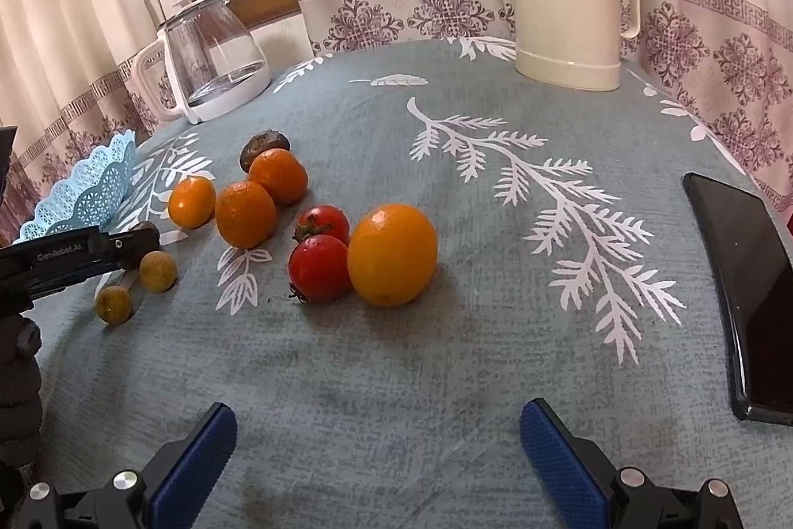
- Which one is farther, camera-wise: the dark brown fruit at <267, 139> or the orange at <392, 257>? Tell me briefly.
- The dark brown fruit is more distant.
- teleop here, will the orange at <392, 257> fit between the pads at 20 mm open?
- No
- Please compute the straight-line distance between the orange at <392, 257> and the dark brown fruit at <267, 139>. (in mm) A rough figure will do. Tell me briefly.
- Straight line: 191 mm.
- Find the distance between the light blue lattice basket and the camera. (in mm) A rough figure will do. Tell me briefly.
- I'd say 237 mm.
